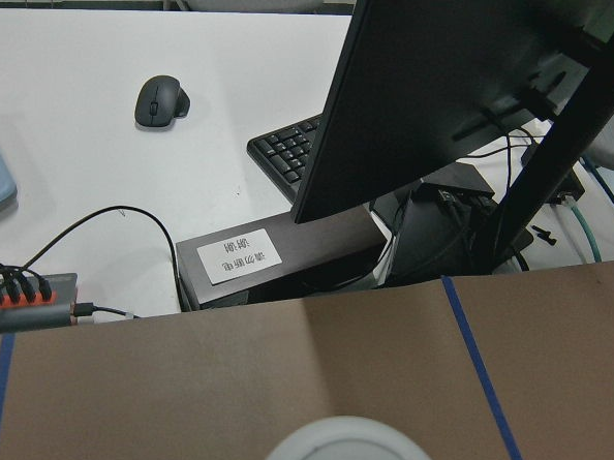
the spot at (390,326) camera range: 45 cm
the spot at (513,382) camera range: 43 cm
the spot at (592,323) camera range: 49 cm
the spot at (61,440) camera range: 35 cm
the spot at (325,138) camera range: 37 cm
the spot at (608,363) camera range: 46 cm
